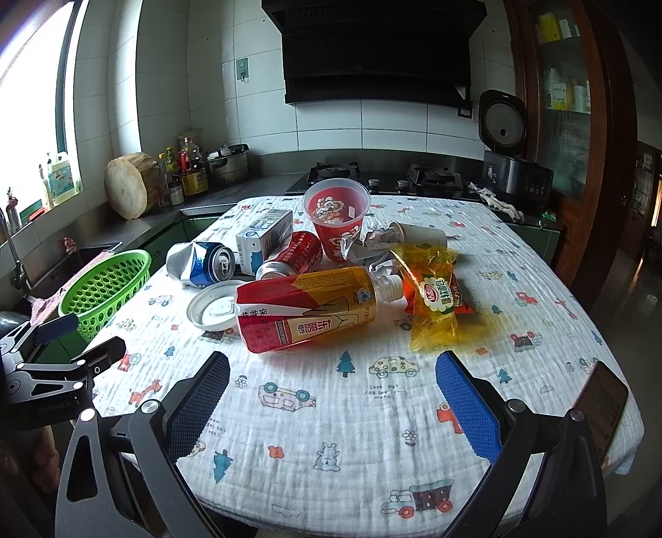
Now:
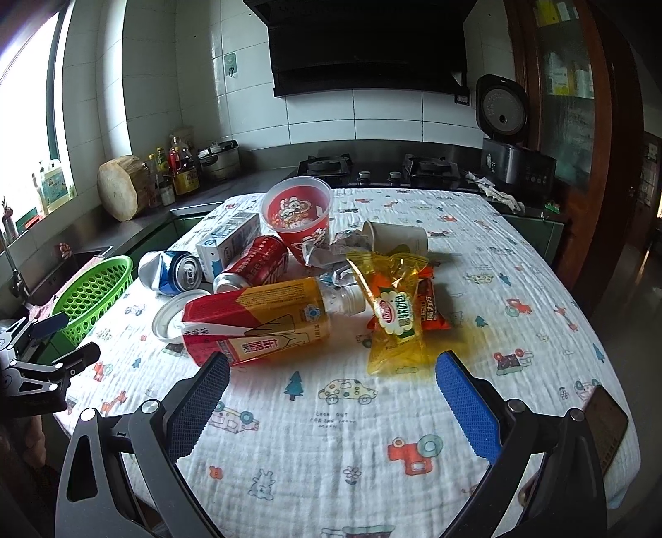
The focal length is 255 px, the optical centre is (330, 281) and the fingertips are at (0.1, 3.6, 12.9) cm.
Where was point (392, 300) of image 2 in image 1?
[434, 284]
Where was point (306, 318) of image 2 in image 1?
[358, 300]
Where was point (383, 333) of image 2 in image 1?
[424, 313]
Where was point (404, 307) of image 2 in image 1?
[444, 289]
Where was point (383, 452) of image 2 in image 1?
[433, 415]
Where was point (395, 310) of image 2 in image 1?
[437, 291]
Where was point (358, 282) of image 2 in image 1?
[399, 271]
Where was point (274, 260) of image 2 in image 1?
[313, 254]
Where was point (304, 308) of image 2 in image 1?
[357, 291]
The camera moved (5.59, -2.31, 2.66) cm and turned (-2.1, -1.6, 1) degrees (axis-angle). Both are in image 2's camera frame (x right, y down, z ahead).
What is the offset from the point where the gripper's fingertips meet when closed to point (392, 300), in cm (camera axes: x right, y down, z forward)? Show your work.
Match in image 1: (434, 284)
Lens distortion: too large to triangulate
Depth by eye ≈ 20.4 cm
Right of the camera = (x - centre x) * depth / focal length = (392 - 330) * 20.4 / 255 = 5.0 cm
Down from the camera = (y - centre y) * depth / focal length = (300 - 281) * 20.4 / 255 = 1.5 cm
Offset = (right, down, depth) - fingertips = (5.0, 1.5, 20.4) - (0.1, 3.6, 12.9) = (4.9, -2.1, 7.5) cm
Would the fingertips close on that exact spot? no
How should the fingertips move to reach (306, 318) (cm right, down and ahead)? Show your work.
Match in image 1: (358, 300)
Lens distortion: small
With the camera's turn undone = (358, 300) rotated by (2.1, 1.6, -1) degrees = (365, 290)
Disparity in x = 365 - 306 = 59 px
Pixels from centre = 365 - 330 = 35 px
Depth = (focal length * move right - pixels from centre * move ahead) / disparity = (255 * 5.59 - 35 * 2.66) / 59 = (1425.45 - 93.1) / 59 = 1332.35 / 59 = 22.6 cm
Right of the camera = (x - centre x) * depth / focal length = (306 - 330) * 22.6 / 255 = -2.1 cm
Down from the camera = (y - centre y) * depth / focal length = (318 - 281) * 22.6 / 255 = 3.3 cm
Offset = (right, down, depth) - fingertips = (-2.1, 3.3, 22.6) - (0.1, 3.6, 12.9) = (-2.2, -0.3, 9.7) cm
Would the fingertips close on that exact spot? no
